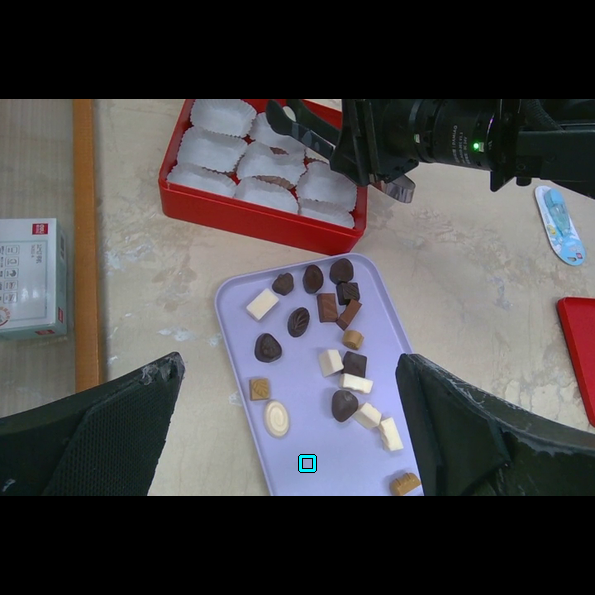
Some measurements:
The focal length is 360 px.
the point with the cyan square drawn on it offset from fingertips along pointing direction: 4.5 cm.
